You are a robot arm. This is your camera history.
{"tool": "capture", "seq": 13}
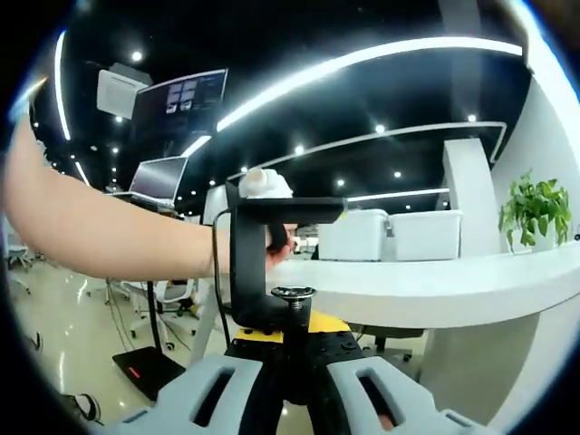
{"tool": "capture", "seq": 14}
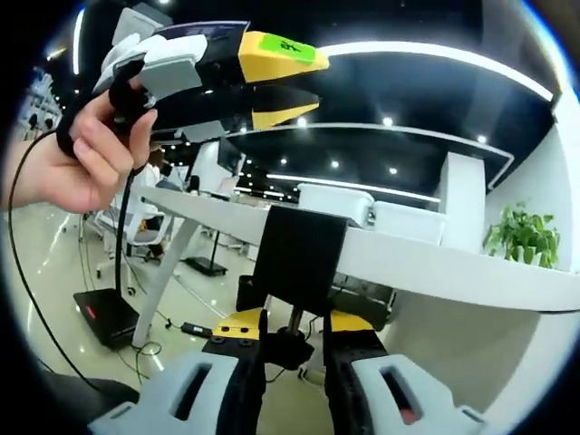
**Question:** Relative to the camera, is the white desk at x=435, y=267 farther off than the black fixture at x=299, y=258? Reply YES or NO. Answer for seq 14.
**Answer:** NO

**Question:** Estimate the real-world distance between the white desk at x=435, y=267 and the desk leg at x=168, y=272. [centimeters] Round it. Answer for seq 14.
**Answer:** I get 79 cm.

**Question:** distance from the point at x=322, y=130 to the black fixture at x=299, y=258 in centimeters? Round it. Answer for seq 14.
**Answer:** Around 387 cm, point to point.

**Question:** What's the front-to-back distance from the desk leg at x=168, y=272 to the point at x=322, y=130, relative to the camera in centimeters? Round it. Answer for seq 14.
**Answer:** Around 293 cm, I think.

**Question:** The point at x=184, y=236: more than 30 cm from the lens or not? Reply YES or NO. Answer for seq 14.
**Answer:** YES

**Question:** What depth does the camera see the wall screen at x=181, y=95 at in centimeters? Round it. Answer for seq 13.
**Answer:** I'd say 66 cm.

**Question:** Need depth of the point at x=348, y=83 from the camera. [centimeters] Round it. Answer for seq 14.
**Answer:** About 214 cm.

